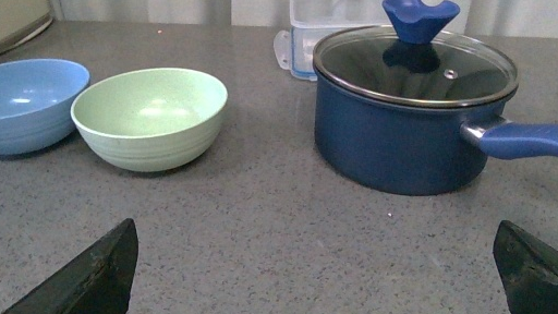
the dark blue pot seen at (401, 129) distance (gripper tips):
9.4 inches
